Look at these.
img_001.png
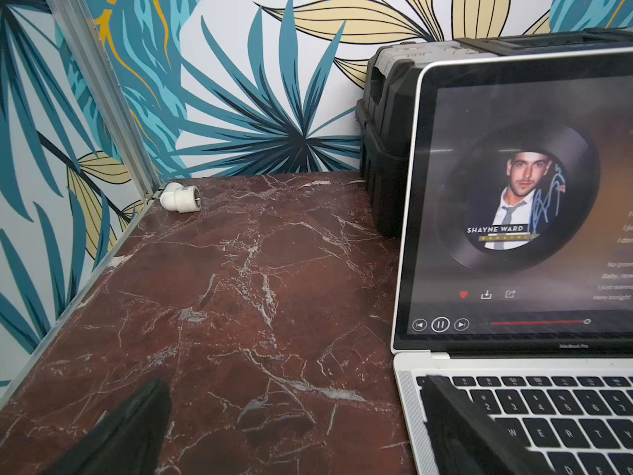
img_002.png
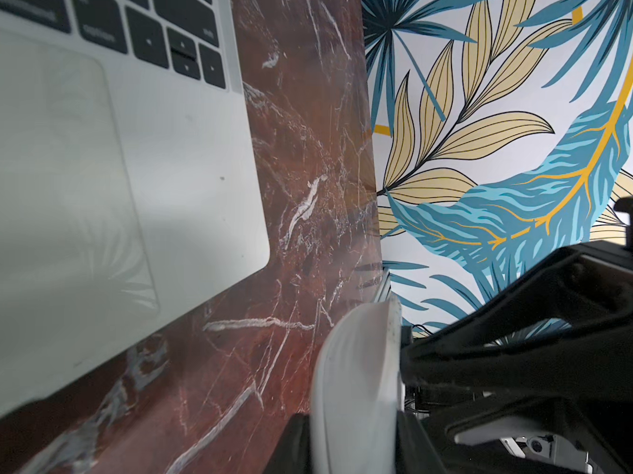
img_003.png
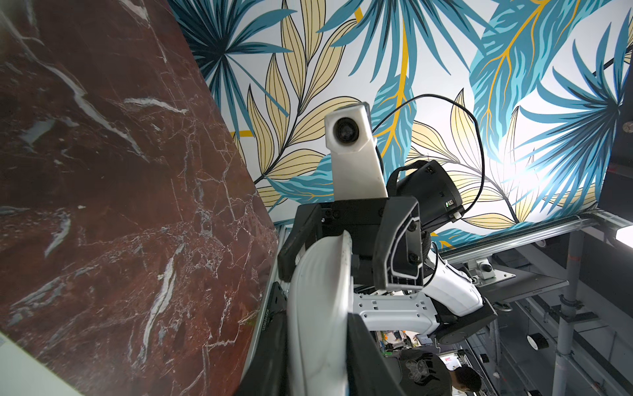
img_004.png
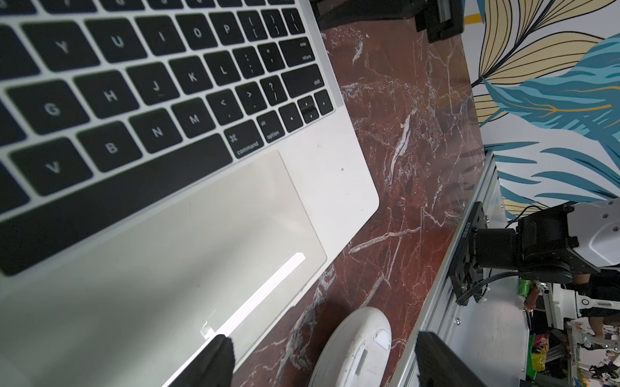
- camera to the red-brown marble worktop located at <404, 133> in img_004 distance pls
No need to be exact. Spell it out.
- Twelve inches.
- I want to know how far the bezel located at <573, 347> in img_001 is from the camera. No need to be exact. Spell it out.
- Ten inches.
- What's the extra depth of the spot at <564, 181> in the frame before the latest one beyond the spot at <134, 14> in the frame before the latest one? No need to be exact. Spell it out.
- Twelve inches.
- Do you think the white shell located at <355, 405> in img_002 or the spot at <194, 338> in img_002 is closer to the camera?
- The white shell located at <355, 405> in img_002.
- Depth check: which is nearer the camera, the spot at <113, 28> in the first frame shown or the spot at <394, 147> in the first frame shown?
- The spot at <394, 147> in the first frame shown.
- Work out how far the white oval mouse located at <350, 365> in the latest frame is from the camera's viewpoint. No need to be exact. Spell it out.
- Six inches.
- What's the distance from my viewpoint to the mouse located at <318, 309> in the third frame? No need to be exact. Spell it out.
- Three inches.
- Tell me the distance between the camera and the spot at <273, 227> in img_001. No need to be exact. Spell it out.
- Fifteen inches.
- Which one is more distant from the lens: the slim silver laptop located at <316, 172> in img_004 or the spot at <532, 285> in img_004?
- The spot at <532, 285> in img_004.
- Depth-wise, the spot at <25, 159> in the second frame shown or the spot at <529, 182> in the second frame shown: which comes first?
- The spot at <25, 159> in the second frame shown.
